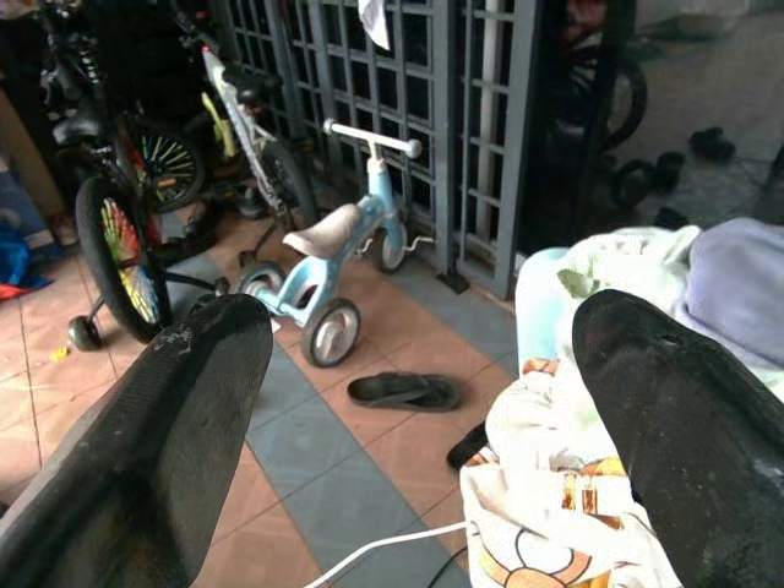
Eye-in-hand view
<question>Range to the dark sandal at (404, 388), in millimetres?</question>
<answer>1097 mm</answer>
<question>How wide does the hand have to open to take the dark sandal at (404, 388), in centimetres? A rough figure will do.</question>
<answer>8 cm</answer>
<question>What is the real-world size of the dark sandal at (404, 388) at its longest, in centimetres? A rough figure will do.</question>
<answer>25 cm</answer>
